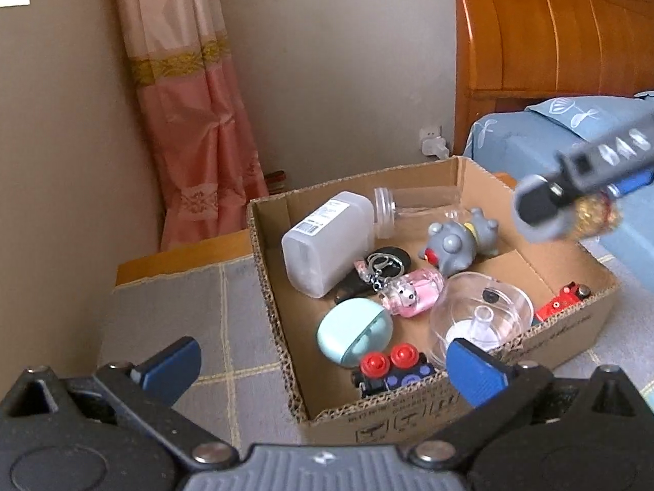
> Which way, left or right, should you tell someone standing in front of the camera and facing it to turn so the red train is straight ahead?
Left
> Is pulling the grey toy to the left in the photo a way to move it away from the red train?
Yes
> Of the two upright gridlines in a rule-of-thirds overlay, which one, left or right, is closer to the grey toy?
Right
